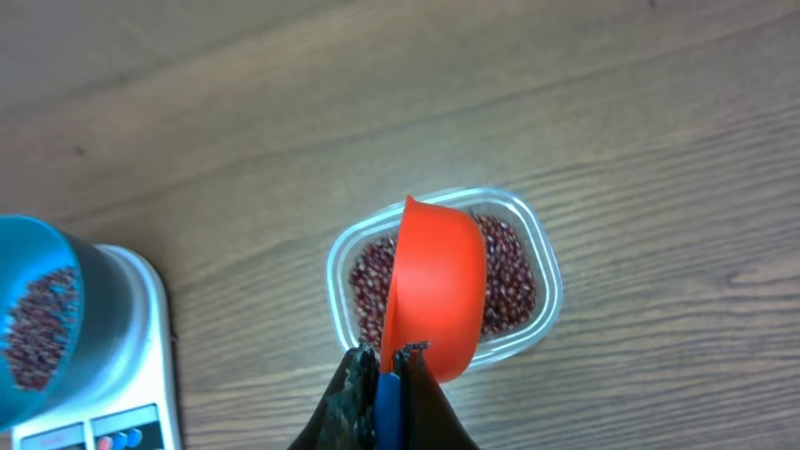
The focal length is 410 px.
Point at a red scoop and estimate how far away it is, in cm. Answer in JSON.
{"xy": [435, 286], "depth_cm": 11.7}
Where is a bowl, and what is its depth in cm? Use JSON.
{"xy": [36, 311], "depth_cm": 37.0}
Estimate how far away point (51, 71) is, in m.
0.46
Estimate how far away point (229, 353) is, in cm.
37.3
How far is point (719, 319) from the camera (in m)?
0.31
